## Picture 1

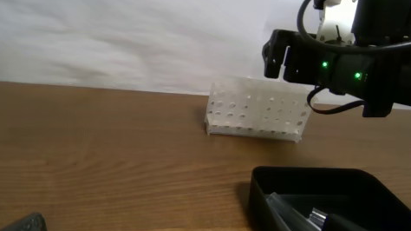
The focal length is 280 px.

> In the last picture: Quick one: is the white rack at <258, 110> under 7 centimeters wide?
nope
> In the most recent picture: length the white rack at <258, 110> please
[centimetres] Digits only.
18.7
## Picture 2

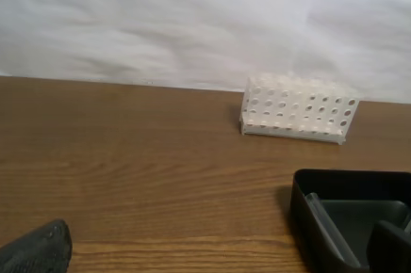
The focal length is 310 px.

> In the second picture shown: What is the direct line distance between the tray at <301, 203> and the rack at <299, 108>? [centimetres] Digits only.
19.8
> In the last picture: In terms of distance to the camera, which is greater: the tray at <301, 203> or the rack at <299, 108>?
rack
